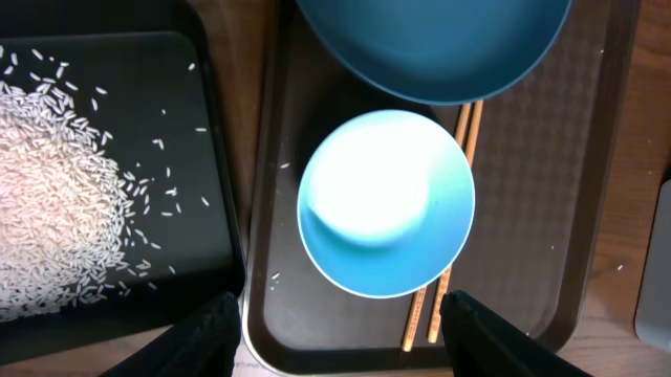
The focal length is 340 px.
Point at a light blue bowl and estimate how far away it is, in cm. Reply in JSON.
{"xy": [385, 207], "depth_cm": 26.1}
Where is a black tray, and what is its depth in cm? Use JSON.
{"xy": [129, 43], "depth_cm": 20.8}
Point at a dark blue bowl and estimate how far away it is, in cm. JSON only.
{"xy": [441, 51], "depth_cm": 25.4}
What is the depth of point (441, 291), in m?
0.285
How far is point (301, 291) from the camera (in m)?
0.255
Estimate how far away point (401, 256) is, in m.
0.254
